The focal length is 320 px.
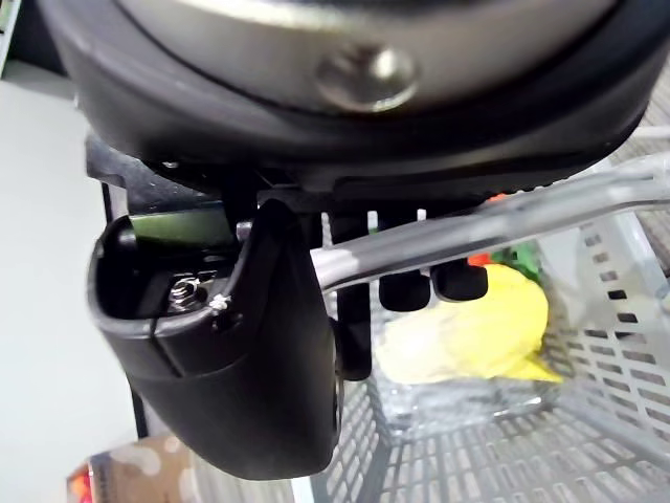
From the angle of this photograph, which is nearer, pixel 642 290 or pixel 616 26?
pixel 616 26

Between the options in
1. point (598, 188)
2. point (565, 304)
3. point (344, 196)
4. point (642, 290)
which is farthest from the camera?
point (565, 304)

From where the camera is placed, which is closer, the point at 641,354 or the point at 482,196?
the point at 482,196

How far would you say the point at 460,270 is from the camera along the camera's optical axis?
120 mm

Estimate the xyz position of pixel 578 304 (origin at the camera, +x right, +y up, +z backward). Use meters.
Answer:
(0.212, -0.043, -0.283)

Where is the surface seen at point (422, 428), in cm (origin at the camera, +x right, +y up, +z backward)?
(9.2, -19.8, -36.3)

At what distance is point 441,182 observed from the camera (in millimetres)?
64

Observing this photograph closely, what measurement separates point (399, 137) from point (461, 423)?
1.272 ft

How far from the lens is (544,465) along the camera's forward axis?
275 mm

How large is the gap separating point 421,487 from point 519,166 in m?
0.348

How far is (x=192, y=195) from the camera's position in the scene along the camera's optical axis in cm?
6.1

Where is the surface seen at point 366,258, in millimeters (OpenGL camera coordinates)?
(7, -1, -95)

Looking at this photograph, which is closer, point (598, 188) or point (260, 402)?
point (260, 402)

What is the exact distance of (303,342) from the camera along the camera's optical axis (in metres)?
0.069

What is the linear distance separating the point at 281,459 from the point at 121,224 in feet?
0.208

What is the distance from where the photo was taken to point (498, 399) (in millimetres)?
350

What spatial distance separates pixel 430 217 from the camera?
0.094 meters

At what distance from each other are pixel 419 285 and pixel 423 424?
0.304 meters

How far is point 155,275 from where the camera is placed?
63mm

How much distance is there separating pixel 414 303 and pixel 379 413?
285 millimetres

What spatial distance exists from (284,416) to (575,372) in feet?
1.162

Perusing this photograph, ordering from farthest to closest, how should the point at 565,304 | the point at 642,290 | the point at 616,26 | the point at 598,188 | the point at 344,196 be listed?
the point at 565,304, the point at 642,290, the point at 598,188, the point at 344,196, the point at 616,26

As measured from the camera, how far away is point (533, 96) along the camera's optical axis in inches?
1.94
